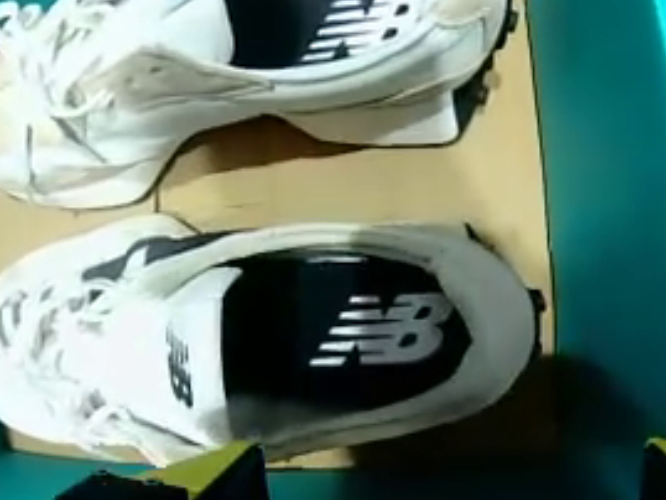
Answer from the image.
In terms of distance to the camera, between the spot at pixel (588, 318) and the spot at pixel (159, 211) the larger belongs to the spot at pixel (159, 211).
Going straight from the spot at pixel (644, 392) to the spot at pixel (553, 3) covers 179 mm.
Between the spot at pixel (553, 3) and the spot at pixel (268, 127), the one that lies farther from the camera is the spot at pixel (268, 127).
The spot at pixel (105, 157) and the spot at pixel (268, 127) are 90 mm apart.
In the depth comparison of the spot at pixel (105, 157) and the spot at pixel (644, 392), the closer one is the spot at pixel (644, 392).
